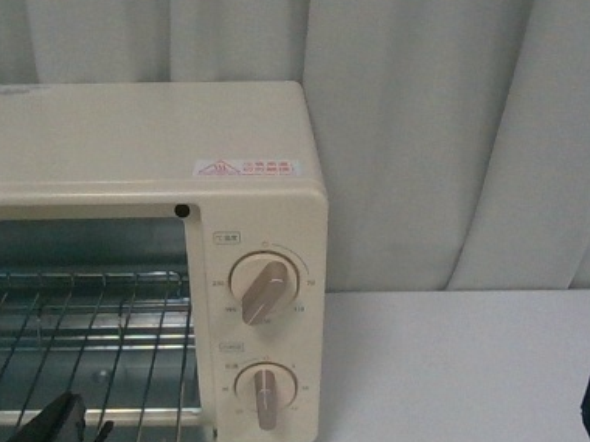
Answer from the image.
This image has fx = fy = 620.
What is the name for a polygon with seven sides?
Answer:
A heptagon
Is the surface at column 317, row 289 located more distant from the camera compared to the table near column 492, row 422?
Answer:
No.
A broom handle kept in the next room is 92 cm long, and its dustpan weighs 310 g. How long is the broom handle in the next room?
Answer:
The broom handle is 92 cm long.
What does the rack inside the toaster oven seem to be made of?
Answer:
The rack seems to be made of metal wire.
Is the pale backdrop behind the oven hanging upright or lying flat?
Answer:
The backdrop is hanging upright.
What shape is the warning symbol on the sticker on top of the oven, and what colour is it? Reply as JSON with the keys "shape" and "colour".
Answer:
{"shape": "triangle", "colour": "red"}
